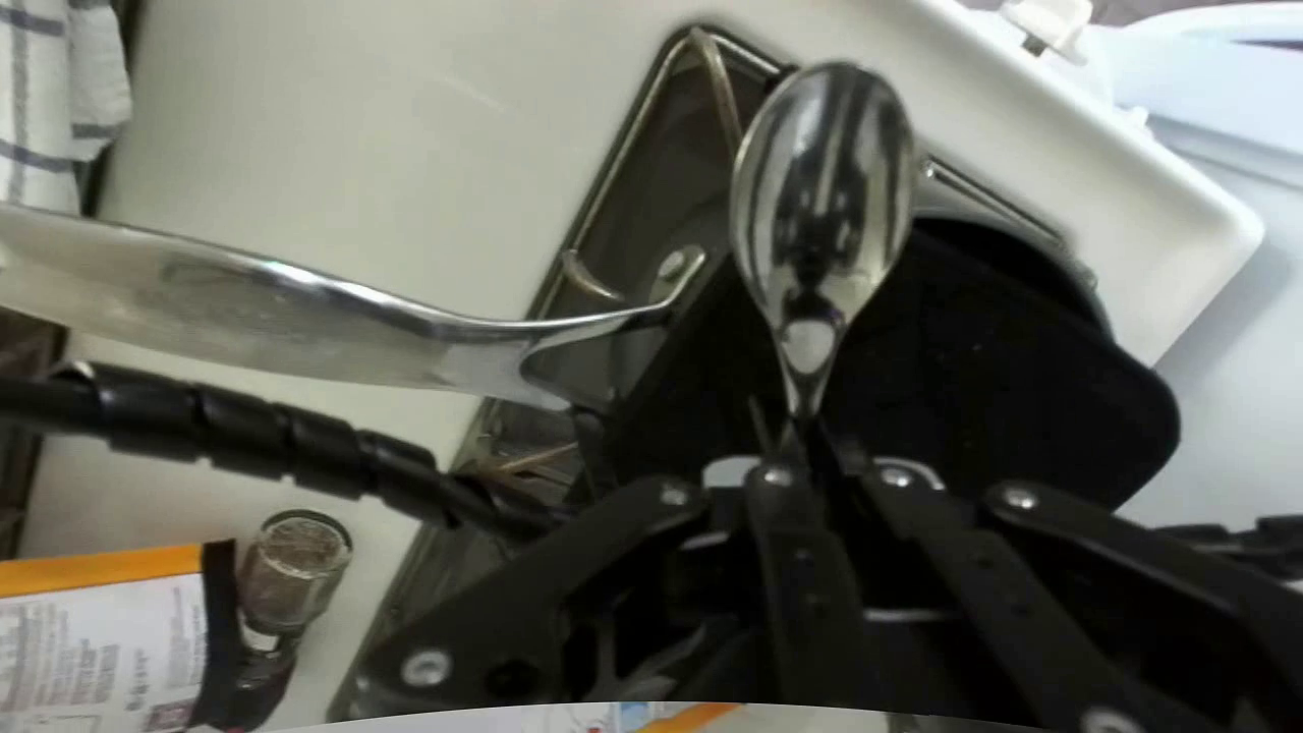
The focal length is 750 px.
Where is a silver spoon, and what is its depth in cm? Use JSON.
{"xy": [826, 166], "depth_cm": 13.3}
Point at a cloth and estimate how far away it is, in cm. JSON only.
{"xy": [65, 93], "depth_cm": 21.7}
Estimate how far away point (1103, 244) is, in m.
0.36
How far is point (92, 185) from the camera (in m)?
0.29
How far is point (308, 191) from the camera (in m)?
0.30
